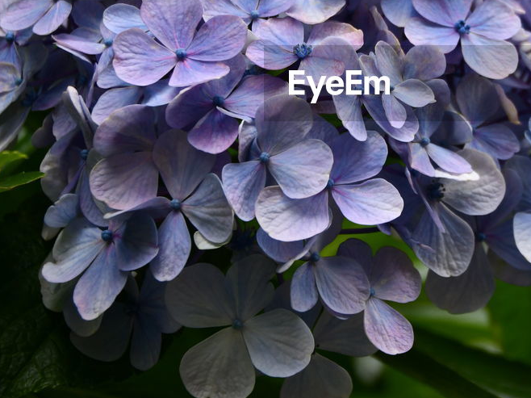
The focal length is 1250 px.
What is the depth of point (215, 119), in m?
0.300
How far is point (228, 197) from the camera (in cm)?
29.1
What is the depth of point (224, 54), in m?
0.304
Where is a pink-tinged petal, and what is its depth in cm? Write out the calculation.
Location: (219, 368)
Edge pixels: (200, 397), (239, 332)
Apparent size = √((239 - 200)² + (397 - 332)²) = 76 px
Real size ≈ 1.8 cm
Distance = focal length × real size / apparent size = 1250 × 1.8 / 76 = 29.6 cm
